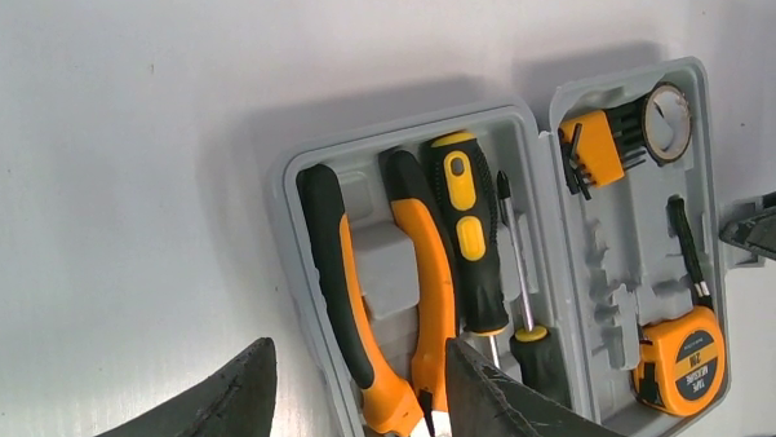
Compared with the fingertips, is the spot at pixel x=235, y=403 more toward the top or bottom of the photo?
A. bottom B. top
A

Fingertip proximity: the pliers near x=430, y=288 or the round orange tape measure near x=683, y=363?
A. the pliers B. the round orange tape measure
A

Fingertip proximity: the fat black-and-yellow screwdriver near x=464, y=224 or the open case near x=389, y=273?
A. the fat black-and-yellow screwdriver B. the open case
B

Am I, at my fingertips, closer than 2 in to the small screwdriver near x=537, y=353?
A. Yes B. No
B

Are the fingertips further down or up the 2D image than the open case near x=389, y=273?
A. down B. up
A

